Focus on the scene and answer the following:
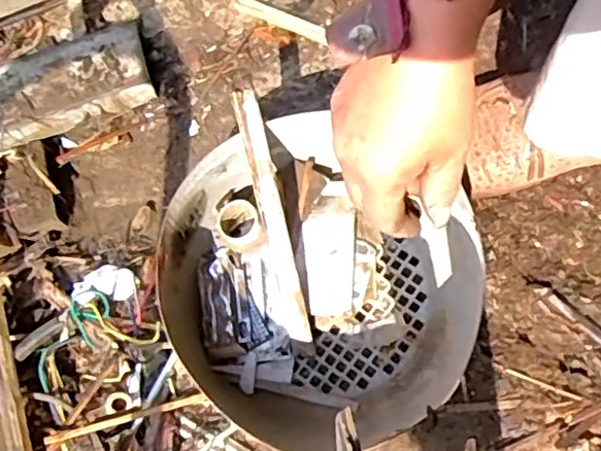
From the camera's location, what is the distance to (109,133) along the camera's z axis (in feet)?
1.974

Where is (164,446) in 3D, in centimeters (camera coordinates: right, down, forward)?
(-10.6, 17.3, 50.9)

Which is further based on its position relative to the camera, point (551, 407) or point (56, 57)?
point (56, 57)

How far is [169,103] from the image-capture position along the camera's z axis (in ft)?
1.940

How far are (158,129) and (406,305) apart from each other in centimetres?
27.1

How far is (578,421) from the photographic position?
0.474 metres

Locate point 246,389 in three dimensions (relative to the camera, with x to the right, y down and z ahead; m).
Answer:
(-0.040, 0.123, 0.489)

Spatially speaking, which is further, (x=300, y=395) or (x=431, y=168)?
(x=300, y=395)

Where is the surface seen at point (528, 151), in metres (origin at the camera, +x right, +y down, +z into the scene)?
(0.169, -0.055, 0.486)

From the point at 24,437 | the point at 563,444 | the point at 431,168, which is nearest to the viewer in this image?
the point at 431,168

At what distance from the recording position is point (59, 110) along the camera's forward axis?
569 mm

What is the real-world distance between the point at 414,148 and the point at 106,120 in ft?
1.192

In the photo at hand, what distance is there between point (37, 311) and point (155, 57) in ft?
0.833

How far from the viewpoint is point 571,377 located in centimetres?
48.3

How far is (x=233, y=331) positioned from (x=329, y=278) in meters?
0.085

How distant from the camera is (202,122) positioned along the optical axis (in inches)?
22.90

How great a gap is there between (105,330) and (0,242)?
0.431 feet

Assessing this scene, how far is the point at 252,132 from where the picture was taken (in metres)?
0.450

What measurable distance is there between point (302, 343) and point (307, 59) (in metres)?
0.253

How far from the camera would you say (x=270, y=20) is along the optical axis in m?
0.592

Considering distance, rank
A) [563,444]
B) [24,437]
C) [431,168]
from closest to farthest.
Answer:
[431,168]
[563,444]
[24,437]

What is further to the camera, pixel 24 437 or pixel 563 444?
pixel 24 437

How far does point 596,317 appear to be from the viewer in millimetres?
488
